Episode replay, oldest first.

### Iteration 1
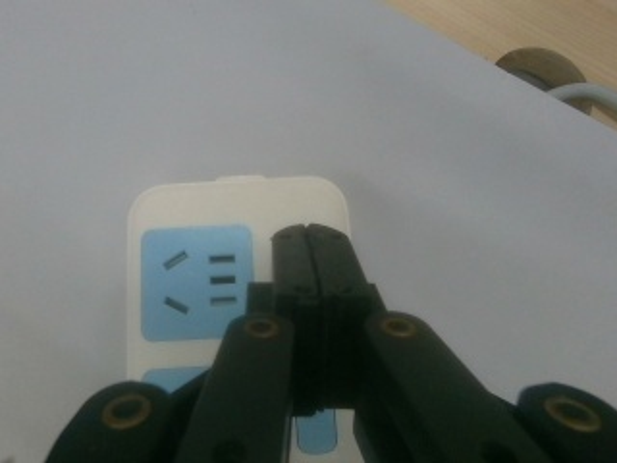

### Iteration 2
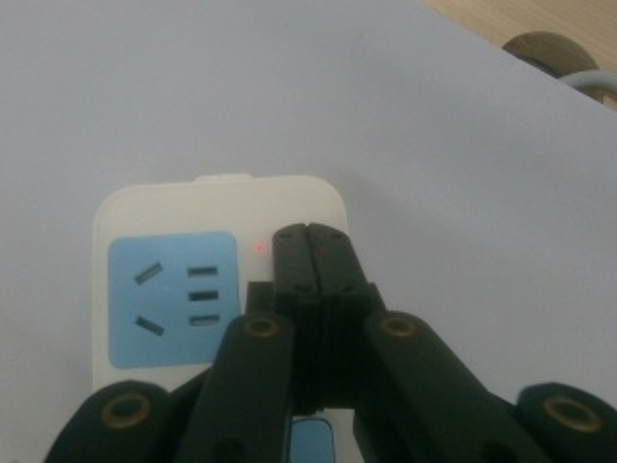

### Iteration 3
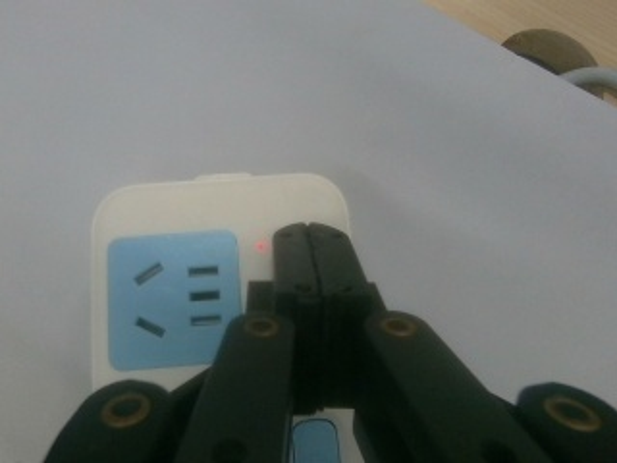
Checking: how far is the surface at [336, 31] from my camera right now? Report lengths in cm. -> Approximately 16.1 centimetres.
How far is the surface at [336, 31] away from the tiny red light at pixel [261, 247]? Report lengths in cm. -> Approximately 9.6 centimetres.
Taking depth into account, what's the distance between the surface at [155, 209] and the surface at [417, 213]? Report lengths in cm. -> Approximately 9.0 centimetres.
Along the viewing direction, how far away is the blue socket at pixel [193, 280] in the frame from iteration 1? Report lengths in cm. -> Approximately 12.8 centimetres.
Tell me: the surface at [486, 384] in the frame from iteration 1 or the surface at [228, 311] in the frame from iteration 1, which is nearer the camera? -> The surface at [228, 311] in the frame from iteration 1.
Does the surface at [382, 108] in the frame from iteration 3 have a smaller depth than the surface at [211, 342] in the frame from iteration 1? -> No.
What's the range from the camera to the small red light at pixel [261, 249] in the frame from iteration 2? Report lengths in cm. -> Approximately 11.6 centimetres.
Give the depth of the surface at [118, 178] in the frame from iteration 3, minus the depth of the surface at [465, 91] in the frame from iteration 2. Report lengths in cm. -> -2.5 centimetres.
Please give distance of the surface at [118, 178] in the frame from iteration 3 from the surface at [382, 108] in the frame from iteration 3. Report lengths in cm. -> Approximately 9.9 centimetres.
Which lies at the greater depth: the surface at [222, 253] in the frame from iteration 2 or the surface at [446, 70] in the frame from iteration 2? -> The surface at [446, 70] in the frame from iteration 2.
